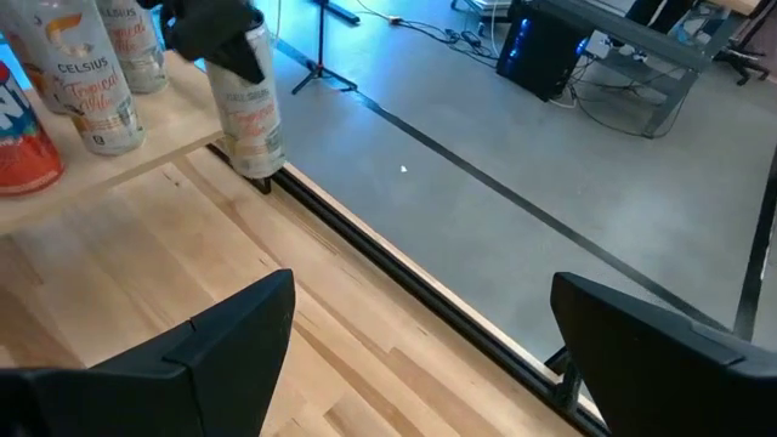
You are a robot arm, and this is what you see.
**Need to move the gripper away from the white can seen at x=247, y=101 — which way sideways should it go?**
right

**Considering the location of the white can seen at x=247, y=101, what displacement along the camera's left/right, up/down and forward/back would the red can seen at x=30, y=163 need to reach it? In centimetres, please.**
right by 18.3 cm, up by 5.8 cm, forward by 1.6 cm

